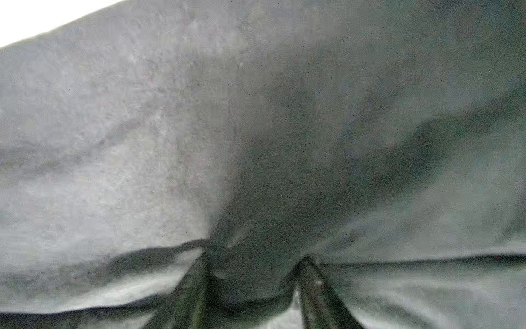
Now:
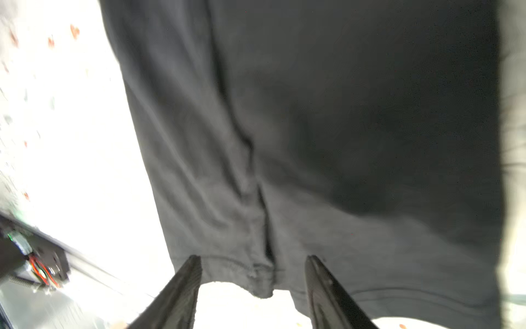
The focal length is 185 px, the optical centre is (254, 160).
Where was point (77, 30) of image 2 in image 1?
out of view
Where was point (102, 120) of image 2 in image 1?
out of view
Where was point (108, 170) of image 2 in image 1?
out of view
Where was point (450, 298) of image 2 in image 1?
out of view
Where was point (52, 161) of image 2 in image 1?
out of view
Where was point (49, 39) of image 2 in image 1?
out of view
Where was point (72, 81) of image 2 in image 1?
out of view
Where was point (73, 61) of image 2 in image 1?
out of view
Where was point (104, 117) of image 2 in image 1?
out of view
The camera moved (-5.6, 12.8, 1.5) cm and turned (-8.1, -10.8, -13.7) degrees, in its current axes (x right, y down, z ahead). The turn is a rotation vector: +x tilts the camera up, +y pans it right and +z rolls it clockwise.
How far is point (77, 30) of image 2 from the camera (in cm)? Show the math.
Same point in image 1: out of view, so can't triangulate
Estimated depth ≈ 16.1 cm
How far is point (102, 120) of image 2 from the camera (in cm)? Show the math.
Same point in image 1: out of view, so can't triangulate
Estimated depth ≈ 18.4 cm
